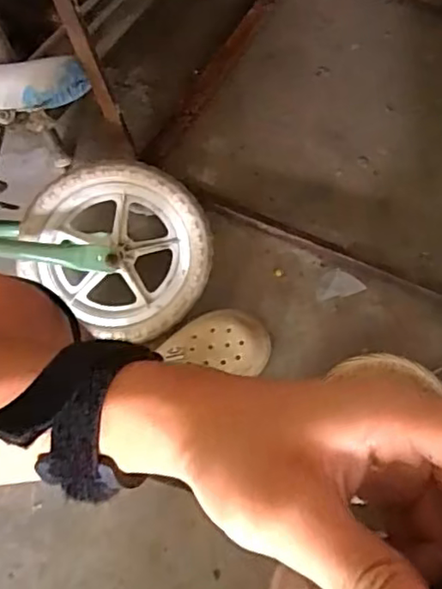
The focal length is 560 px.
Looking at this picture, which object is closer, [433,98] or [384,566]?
[384,566]

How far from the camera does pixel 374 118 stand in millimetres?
1009

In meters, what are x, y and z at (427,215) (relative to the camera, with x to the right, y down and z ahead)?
(0.360, -0.137, 0.916)

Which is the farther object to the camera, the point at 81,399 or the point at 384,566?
the point at 81,399

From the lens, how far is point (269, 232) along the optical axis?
0.922 meters

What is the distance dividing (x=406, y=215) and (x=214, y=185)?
339 mm

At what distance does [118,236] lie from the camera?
850 millimetres

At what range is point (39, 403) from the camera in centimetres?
23.8

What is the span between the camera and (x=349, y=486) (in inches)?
7.67

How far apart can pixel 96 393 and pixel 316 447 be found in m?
0.093

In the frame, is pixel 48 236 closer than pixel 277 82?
Yes

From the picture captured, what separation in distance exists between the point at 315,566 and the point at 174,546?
0.676 m

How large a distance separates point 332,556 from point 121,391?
102 mm

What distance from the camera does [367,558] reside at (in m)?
0.175

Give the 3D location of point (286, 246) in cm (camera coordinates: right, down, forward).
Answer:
(11.0, -8.3, 91.6)

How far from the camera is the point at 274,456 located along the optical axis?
19.6cm

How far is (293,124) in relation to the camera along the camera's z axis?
101.5cm

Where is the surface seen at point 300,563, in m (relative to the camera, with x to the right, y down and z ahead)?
(0.026, 0.076, 0.185)

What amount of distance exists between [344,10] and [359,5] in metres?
0.042

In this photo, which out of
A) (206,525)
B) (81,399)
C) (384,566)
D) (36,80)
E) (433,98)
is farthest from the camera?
(433,98)

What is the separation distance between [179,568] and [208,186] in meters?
0.537

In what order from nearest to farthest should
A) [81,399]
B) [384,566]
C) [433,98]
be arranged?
[384,566], [81,399], [433,98]

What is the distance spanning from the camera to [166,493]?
836mm
